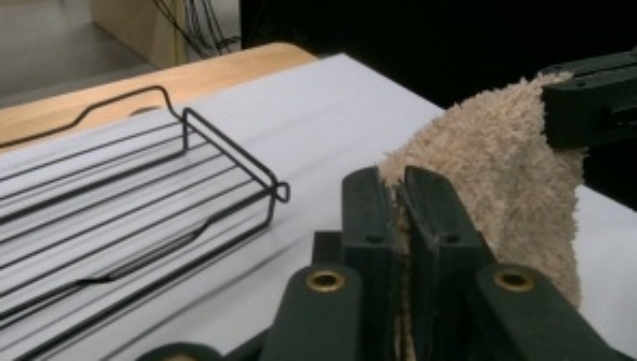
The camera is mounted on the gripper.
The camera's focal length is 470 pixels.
**I'm trying to tell which is farther from the camera, pixel (592, 140) or pixel (381, 35). Use a full sentence.**
Between pixel (592, 140) and pixel (381, 35), the more distant from the lens is pixel (381, 35).

**So is pixel (605, 175) further from the camera than 2000 millimeters, would you say? Answer yes or no.**
no

**Guess how far pixel (29, 196) is from the lens. Use a full sentence.**
The scene depth at pixel (29, 196) is 336 millimeters.

**Which lies at the greater depth: pixel (136, 9) or pixel (558, 130)? Use a full sentence.**
Between pixel (558, 130) and pixel (136, 9), the one that lies farther from the camera is pixel (136, 9).

**What's the depth of pixel (599, 108) in this frame? Use a full sentence.**
The camera's distance to pixel (599, 108) comes out to 150 millimeters.

**how far away is pixel (136, 9) from pixel (599, 108)
Use a full sentence.**
Between pixel (599, 108) and pixel (136, 9), the distance is 1824 millimeters.

**How far is pixel (381, 35) located from pixel (558, 130)? Use a full sentence.**
Pixel (558, 130) lies at a distance from pixel (381, 35) of about 1384 millimeters.

